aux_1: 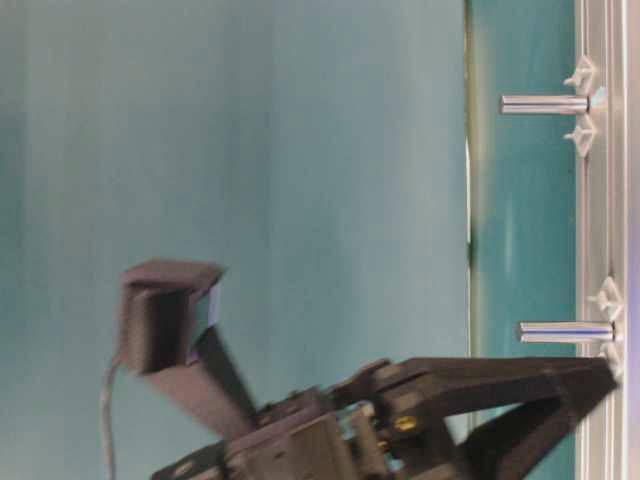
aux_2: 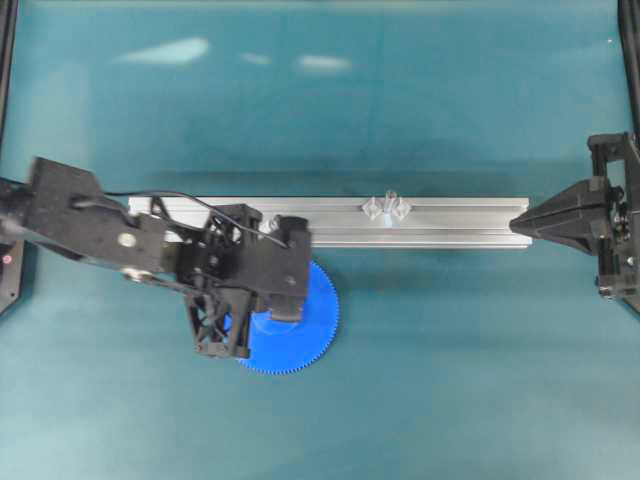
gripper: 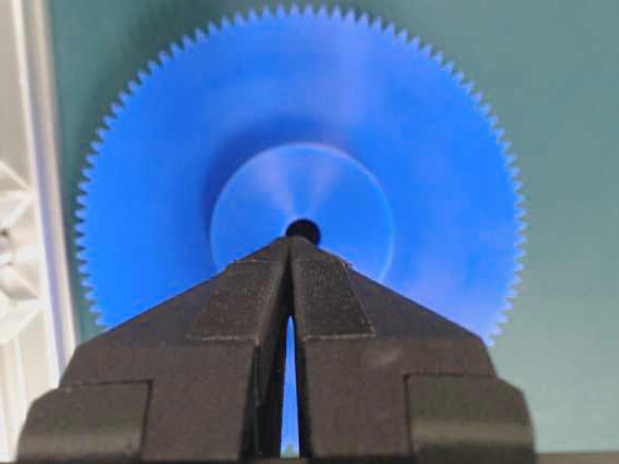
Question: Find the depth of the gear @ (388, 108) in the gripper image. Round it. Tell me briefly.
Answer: 0.24 metres or so.

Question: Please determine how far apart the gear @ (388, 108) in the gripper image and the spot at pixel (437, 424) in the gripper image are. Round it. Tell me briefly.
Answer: The distance is about 0.18 metres.

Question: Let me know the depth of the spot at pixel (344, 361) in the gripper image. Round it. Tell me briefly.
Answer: It's roughly 0.09 metres from the lens.

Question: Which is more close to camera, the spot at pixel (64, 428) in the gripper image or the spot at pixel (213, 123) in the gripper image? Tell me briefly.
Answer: The spot at pixel (64, 428) in the gripper image is the nearer one.

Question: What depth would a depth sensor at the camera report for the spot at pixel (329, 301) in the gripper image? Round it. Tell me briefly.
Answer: Depth: 0.12 metres.

